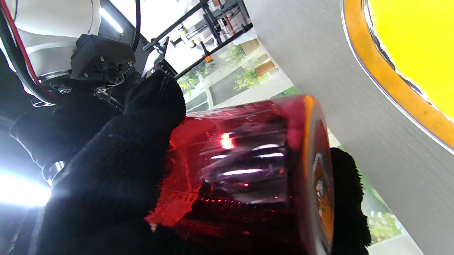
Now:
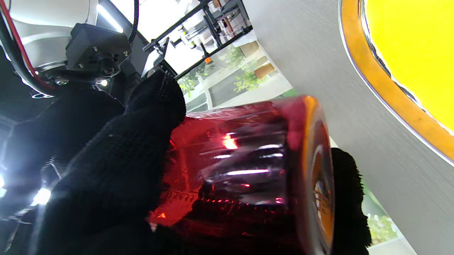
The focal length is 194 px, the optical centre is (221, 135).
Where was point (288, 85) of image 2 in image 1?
[289, 83]
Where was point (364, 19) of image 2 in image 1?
[367, 11]
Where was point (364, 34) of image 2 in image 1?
[367, 27]
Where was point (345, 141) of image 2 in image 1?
[348, 138]
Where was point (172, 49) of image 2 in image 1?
[172, 48]
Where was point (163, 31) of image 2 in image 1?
[163, 31]
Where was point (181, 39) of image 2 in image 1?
[181, 39]
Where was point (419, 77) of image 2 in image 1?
[424, 69]
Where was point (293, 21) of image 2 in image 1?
[294, 16]
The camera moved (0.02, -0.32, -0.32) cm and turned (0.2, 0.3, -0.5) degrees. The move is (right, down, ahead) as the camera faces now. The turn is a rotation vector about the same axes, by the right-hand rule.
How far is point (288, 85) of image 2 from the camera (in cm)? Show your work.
Same point in image 1: (289, 83)
Lens distortion: small
Without the rotation = (289, 83) rotated by (-0.2, -0.3, 0.5) degrees = (288, 84)
Shift in y = 84 - 85 = -1 px, too small to triangulate
Depth ≈ 69.2 cm
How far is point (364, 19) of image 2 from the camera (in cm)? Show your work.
Same point in image 1: (367, 11)
Lens distortion: small
Without the rotation = (367, 11) rotated by (-0.2, -0.3, 0.5) degrees = (366, 14)
Shift in y = 14 - 19 = -5 px, too small to triangulate
Depth ≈ 18.4 cm
